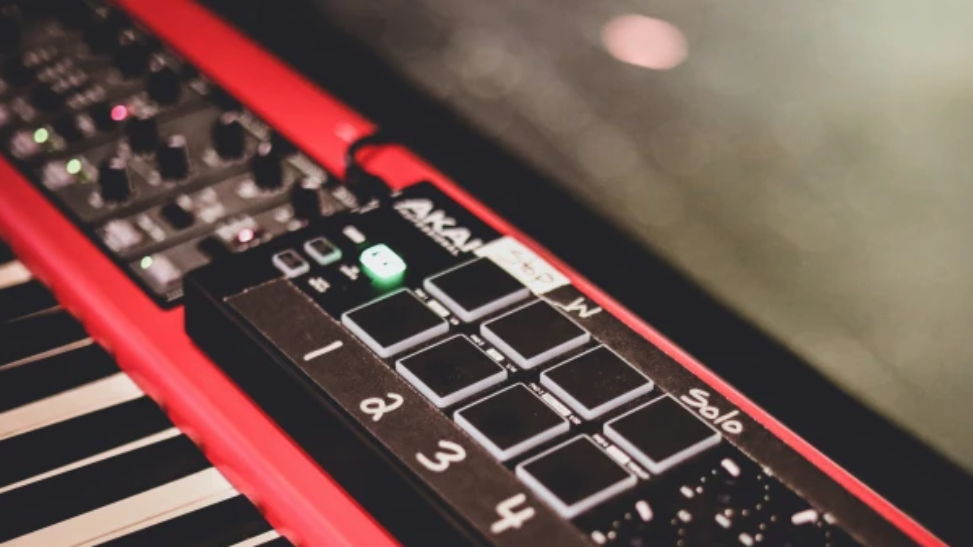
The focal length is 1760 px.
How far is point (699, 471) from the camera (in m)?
0.529
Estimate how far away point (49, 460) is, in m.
0.583
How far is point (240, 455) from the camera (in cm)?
56.8
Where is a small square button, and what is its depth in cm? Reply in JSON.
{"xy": [574, 476], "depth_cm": 52.1}
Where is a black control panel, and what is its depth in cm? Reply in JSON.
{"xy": [595, 502], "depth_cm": 51.5}
